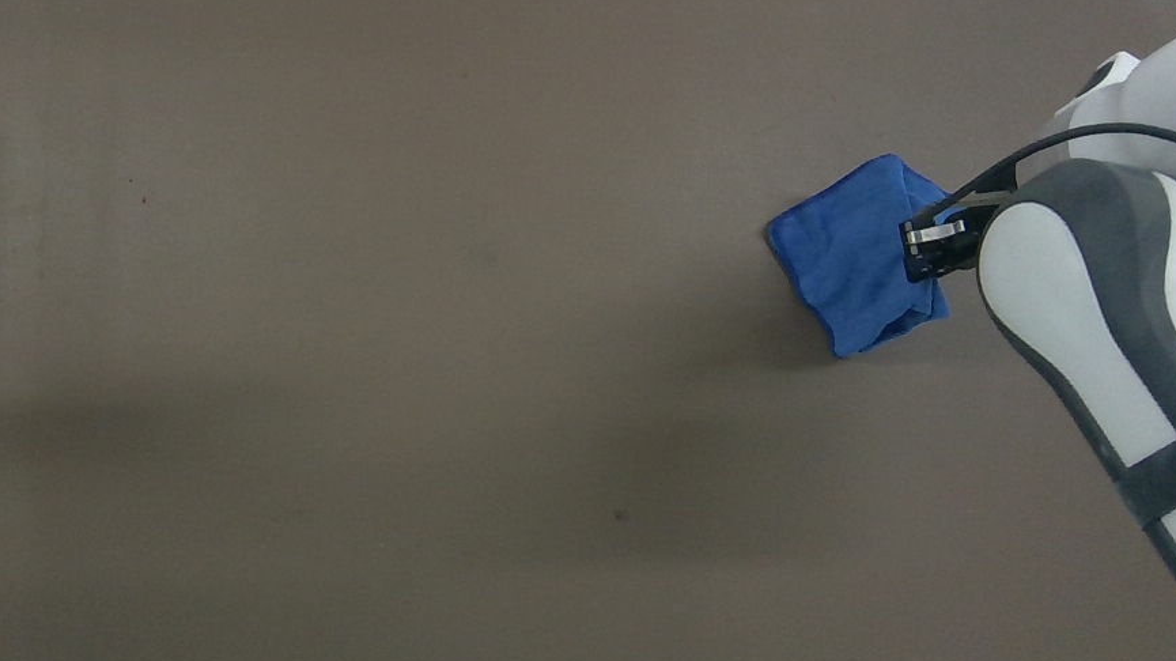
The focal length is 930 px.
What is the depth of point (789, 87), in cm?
87.5
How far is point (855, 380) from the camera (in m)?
0.846
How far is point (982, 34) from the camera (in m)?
0.879
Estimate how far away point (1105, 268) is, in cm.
40.4
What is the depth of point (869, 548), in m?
0.837
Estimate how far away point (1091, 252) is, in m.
0.409
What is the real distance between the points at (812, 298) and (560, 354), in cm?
23.6
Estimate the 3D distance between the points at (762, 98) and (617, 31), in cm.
14.9
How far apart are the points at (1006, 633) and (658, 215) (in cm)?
48.4
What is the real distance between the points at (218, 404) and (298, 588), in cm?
17.9
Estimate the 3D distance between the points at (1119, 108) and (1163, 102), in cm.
3.0
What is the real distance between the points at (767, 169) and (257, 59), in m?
0.488
